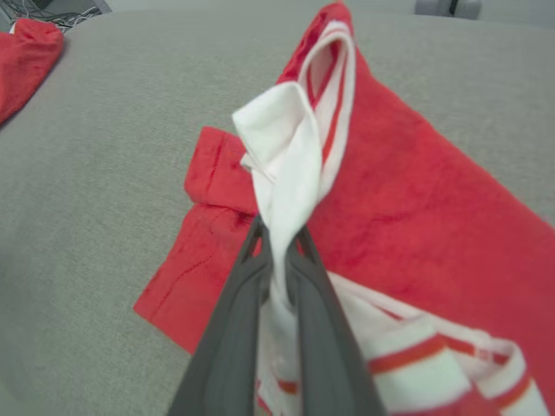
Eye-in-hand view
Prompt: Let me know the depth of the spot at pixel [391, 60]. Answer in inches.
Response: 10.0 inches

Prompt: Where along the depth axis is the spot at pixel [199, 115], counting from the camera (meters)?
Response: 0.272 meters

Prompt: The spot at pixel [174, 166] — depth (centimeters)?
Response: 24.9 centimeters

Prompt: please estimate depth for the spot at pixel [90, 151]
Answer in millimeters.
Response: 289 millimeters

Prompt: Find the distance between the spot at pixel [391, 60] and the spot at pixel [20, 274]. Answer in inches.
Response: 15.4 inches

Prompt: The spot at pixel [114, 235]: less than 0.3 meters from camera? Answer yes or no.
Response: yes

